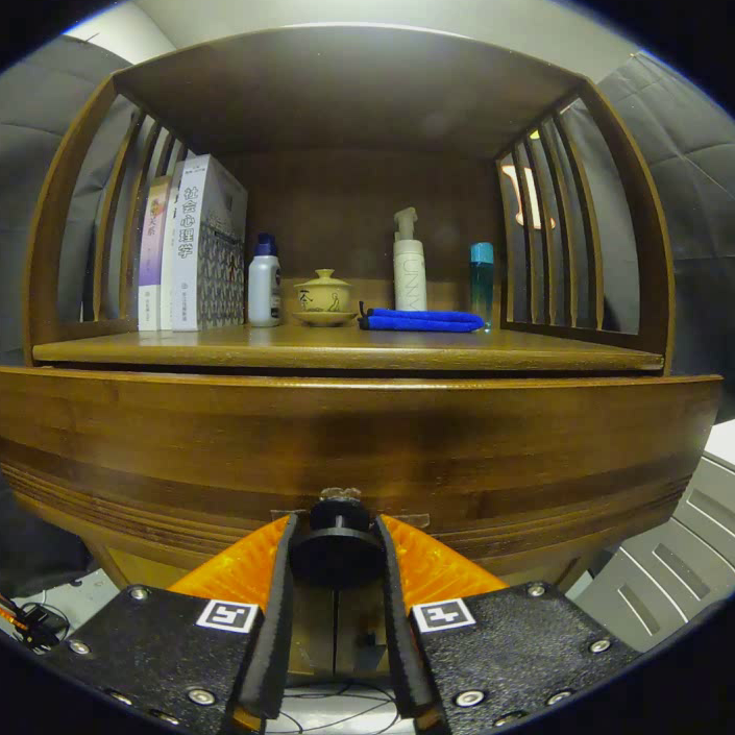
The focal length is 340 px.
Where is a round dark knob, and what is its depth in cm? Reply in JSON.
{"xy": [337, 547], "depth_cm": 11.6}
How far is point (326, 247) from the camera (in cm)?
51.4
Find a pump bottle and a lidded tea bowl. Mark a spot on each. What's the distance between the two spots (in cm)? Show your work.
Pump bottle: pixel (409, 266), depth ~ 43.2 cm
Lidded tea bowl: pixel (323, 295), depth ~ 41.0 cm
Difference across the image ~ 12.7 cm
Depth difference = 43.2 - 41.0 = 2.2 cm
Distance = sqrt(difference across the image**2 + depth difference**2) = sqrt(12.7**2 + 2.2**2) = 12.9 cm
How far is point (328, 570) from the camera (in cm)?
11.4
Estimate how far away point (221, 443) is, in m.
0.158
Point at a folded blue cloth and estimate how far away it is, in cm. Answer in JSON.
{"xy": [422, 320], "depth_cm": 36.7}
